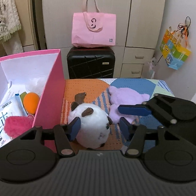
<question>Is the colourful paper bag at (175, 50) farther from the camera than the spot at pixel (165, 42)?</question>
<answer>No.</answer>
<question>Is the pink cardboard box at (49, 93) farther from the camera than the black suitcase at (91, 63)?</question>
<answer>No.</answer>
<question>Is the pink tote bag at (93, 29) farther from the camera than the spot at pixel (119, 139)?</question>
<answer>Yes.</answer>
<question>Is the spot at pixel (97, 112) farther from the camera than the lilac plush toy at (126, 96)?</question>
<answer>No.</answer>
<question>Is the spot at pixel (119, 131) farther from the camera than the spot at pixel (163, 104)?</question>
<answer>Yes.</answer>
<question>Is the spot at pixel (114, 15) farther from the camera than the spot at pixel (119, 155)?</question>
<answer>Yes.</answer>
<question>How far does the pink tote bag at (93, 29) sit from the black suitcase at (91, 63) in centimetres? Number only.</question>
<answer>24.8</answer>
